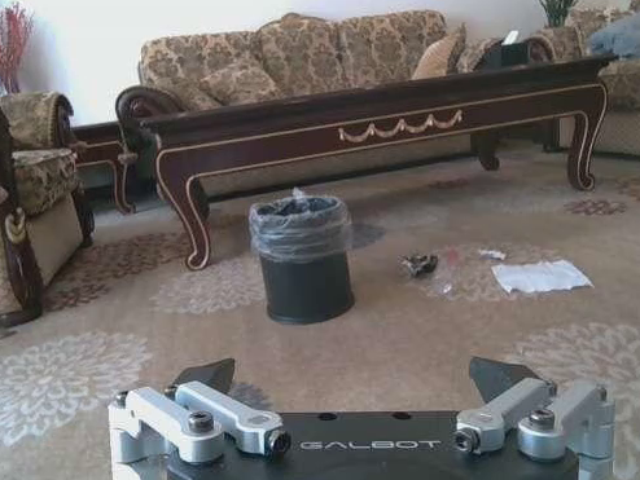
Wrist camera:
Q1. I'd like the distance from the camera to the paper at (540, 276).
(A) 2.1 ft
(B) 4.2 ft
(C) 0.5 ft
(D) 1.0 ft
A1. (B) 4.2 ft

Q2. Would the trash bin at (301, 256) be farther from the viewpoint than the wad at (420, 265)?
(A) No
(B) Yes
A2. (A) No

Q3. Which is closest to the camera between the spot at pixel (180, 60) and the spot at pixel (328, 199)?
(A) the spot at pixel (180, 60)
(B) the spot at pixel (328, 199)
A3. (B) the spot at pixel (328, 199)

Q4. Camera distance of the spot at pixel (214, 82)?
(A) 10.1 ft
(B) 5.7 ft
A4. (A) 10.1 ft

Q5. Who is nearer to the camera, the spot at pixel (442, 272) or the spot at pixel (123, 12)?
(A) the spot at pixel (442, 272)
(B) the spot at pixel (123, 12)
A5. (A) the spot at pixel (442, 272)

Q6. Distance of the spot at pixel (83, 465) from the lens?
(A) 0.7 ft
(B) 2.7 ft
(C) 1.3 ft
(D) 0.3 ft
A6. (B) 2.7 ft

Q7. Find the depth of the spot at pixel (0, 238).
(A) 9.1 ft
(B) 4.6 ft
(C) 2.3 ft
(D) 1.2 ft
A7. (B) 4.6 ft

Q8. dist the paper at (540, 276) to the trash bin at (301, 256)?
(A) 2.0 ft
(B) 0.5 ft
(C) 4.1 ft
(D) 1.0 ft
A8. (A) 2.0 ft

